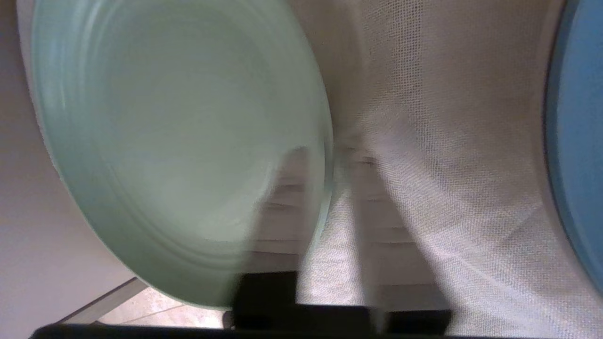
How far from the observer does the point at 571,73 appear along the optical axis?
0.07 meters

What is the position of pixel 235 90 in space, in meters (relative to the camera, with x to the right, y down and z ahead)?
(-0.032, -0.038, 0.143)

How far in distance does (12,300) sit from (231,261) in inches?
6.55

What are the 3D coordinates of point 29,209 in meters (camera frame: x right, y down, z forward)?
(-0.201, 0.028, 0.219)

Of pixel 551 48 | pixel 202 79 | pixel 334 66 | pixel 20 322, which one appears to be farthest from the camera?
pixel 20 322

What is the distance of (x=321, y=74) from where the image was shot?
0.11 m

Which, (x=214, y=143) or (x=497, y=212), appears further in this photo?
(x=214, y=143)

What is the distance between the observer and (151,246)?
202 mm

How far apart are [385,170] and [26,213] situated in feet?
0.84

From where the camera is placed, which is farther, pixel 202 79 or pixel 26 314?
pixel 26 314

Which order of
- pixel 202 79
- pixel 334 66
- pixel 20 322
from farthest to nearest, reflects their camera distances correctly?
pixel 20 322
pixel 202 79
pixel 334 66

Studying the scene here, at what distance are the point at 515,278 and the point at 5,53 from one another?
12.47 inches

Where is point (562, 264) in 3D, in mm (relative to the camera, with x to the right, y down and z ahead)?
(76, 28, 88)

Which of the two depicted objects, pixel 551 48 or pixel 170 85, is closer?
pixel 551 48

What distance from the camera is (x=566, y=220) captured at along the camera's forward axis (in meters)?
0.08

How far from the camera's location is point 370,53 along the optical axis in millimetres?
98

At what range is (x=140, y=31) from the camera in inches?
6.15

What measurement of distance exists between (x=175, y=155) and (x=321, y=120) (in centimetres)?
10.6

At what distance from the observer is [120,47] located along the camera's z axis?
16.7cm

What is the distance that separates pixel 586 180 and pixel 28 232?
12.28 inches

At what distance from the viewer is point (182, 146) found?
6.94 inches

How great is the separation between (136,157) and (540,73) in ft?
0.68

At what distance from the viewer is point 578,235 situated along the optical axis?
81 mm
